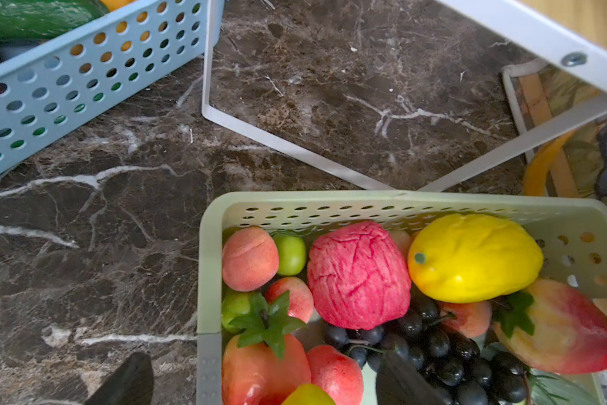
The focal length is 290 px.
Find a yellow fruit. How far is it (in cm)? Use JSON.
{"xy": [474, 255], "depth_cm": 16.4}
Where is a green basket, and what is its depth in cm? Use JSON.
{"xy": [575, 230], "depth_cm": 22.4}
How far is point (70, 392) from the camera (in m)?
0.186
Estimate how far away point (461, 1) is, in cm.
12.1
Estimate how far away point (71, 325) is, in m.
0.195
